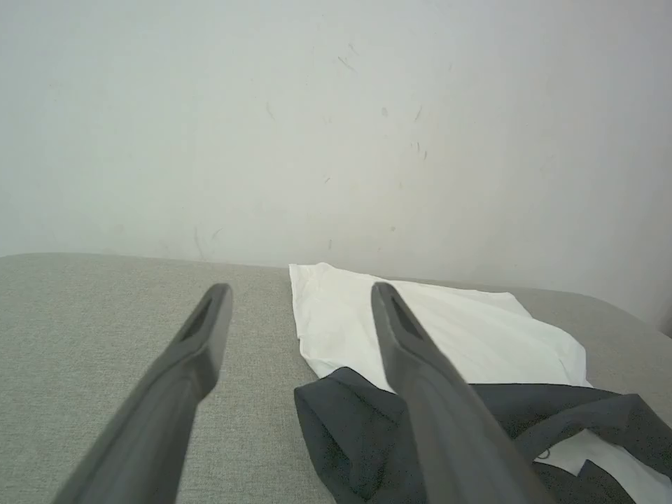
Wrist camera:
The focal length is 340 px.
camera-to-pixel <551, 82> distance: 63.7 cm.
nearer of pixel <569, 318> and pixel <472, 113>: Pixel <569, 318>.
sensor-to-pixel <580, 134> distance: 69.2 cm.
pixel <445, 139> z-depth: 64.9 cm.
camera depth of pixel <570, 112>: 66.9 cm.
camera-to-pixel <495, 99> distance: 63.3 cm.
